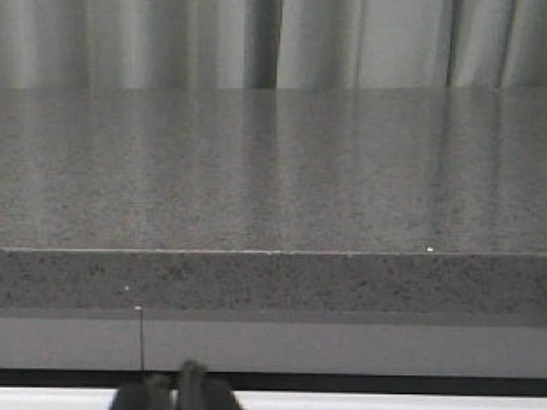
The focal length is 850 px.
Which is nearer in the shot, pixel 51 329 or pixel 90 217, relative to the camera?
pixel 51 329

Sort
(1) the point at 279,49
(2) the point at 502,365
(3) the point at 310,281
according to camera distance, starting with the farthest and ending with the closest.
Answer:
1. (1) the point at 279,49
2. (2) the point at 502,365
3. (3) the point at 310,281

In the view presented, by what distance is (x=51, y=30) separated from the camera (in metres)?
1.105

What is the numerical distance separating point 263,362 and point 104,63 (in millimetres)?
684

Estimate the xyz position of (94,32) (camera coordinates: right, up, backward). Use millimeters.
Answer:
(-239, 232, -1126)

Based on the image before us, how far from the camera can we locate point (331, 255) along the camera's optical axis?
1.700 ft

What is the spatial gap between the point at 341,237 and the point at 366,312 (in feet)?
0.164

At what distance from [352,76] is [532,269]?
64.5 cm

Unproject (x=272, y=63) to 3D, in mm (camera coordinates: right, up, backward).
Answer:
(-2, 186, -1131)

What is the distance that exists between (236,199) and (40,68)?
0.586 metres

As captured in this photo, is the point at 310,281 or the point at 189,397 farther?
the point at 310,281

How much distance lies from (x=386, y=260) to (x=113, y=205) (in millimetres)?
206

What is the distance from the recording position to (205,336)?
0.541 m

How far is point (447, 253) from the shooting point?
0.523 meters

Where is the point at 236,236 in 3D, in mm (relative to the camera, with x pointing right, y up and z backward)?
(-24, -20, -545)

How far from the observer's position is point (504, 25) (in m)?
1.104

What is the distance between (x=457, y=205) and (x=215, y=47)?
1.897ft

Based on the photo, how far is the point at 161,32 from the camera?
110.9 cm

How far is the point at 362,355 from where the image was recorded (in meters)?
0.551

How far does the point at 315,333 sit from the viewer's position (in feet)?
1.779

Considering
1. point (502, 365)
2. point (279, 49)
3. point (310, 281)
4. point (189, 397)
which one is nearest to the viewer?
point (189, 397)

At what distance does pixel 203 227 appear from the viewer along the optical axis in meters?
0.563

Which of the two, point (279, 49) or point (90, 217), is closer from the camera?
point (90, 217)
